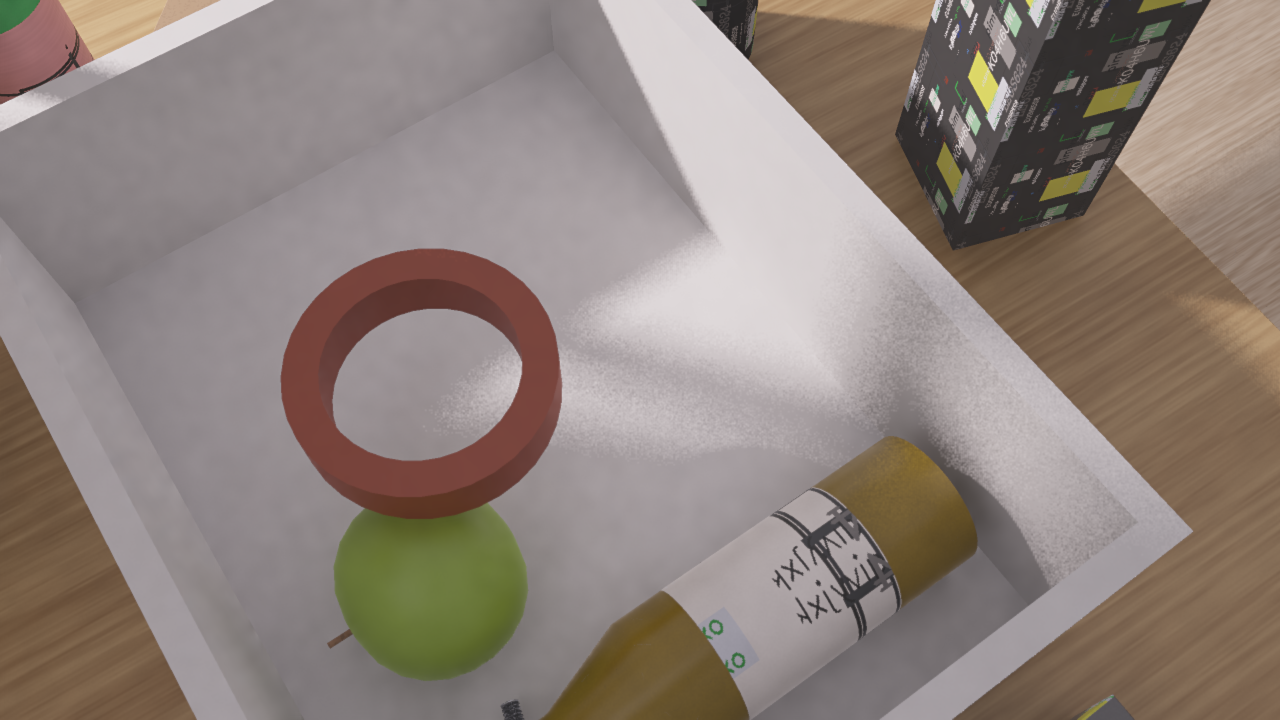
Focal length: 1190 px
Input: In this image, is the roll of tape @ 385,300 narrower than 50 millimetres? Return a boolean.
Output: false
